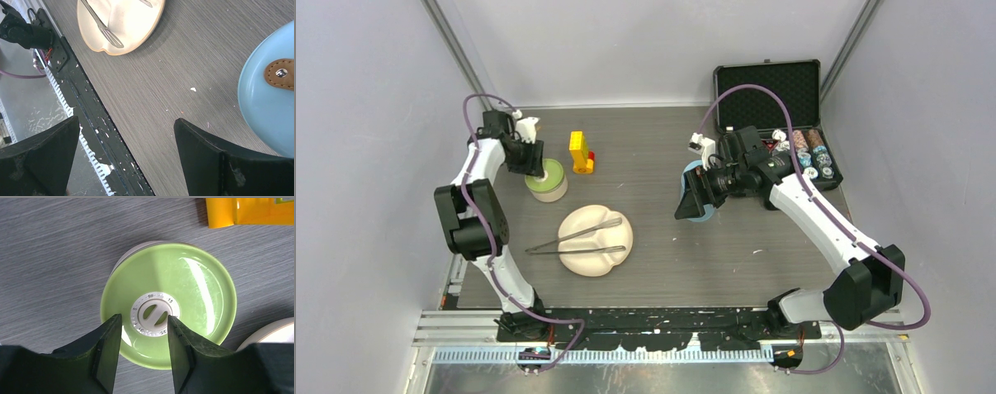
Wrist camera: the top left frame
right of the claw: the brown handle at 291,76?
yep
